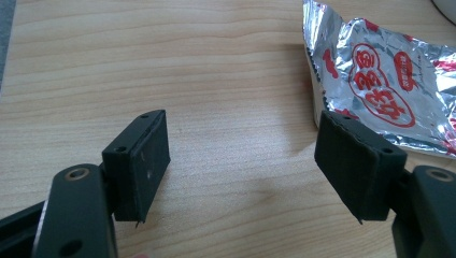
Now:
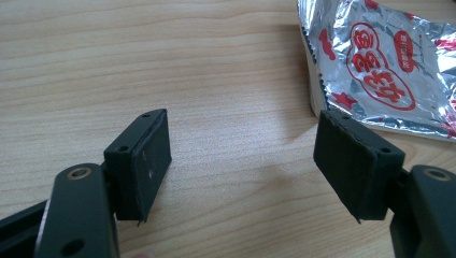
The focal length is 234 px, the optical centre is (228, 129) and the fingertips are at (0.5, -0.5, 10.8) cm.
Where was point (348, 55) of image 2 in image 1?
[351, 73]
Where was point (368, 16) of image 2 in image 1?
[369, 38]
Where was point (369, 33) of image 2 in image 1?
[370, 54]
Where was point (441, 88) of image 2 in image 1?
[440, 107]
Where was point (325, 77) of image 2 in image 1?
[328, 94]
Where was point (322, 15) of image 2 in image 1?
[325, 36]
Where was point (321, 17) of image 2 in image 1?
[324, 38]
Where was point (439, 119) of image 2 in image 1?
[438, 137]
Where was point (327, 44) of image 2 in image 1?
[330, 63]
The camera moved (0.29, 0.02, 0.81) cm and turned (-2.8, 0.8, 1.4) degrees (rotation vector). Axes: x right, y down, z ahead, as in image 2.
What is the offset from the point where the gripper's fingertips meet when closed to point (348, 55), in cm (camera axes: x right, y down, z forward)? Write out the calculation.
Match in image 1: (351, 73)
Lens distortion: small
Corrected for the turn = (351, 73) rotated by (2.8, -0.8, -1.4) degrees = (347, 58)
Shift in y = 58 − 55 = 3 px, too small to triangulate
Estimated depth ≈ 15.8 cm
Right of the camera = (x − centre x) × depth ÷ focal length = (348 − 228) × 15.8 ÷ 234 = 8.1 cm
Down from the camera = (y − centre y) × depth ÷ focal length = (55 − 129) × 15.8 ÷ 234 = -5.0 cm
Offset = (right, down, depth) − fingertips = (8.1, -5.0, 15.8) − (0.5, -0.5, 10.8) = (7.6, -4.5, 5.0) cm
Between the fingers? no
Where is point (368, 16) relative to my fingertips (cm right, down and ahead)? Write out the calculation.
Match in image 1: (369, 38)
Lens distortion: small
Corrected for the turn = (369, 38) rotated by (2.8, -0.8, -1.4) degrees = (365, 22)
Shift in y = 22 − 16 = 6 px, too small to triangulate
Estimated depth ≈ 16.5 cm
Right of the camera = (x − centre x) × depth ÷ focal length = (368 − 228) × 16.5 ÷ 234 = 9.9 cm
Down from the camera = (y − centre y) × depth ÷ focal length = (16 − 129) × 16.5 ÷ 234 = -8.0 cm
Offset = (right, down, depth) − fingertips = (9.9, -8.0, 16.5) − (0.5, -0.5, 10.8) = (9.4, -7.5, 5.7) cm
Between the fingers? no
